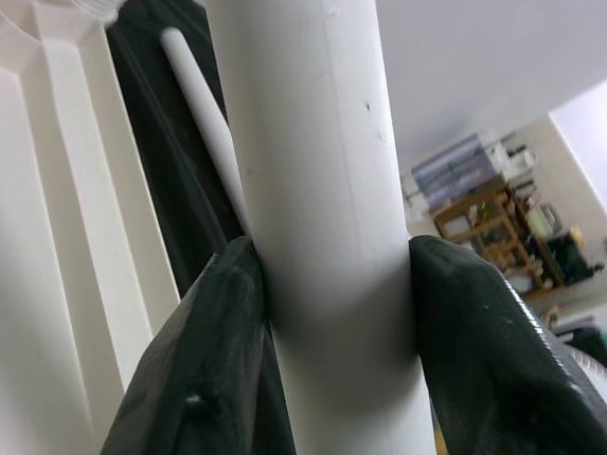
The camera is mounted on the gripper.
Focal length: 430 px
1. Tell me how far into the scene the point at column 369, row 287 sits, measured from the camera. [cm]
The depth is 8.0 cm.
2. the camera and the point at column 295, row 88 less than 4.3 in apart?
Yes
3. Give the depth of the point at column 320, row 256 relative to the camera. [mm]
About 80 mm.
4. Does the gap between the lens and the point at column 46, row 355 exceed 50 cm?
No
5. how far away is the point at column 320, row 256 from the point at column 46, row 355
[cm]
Roughly 23.9 cm in a straight line.
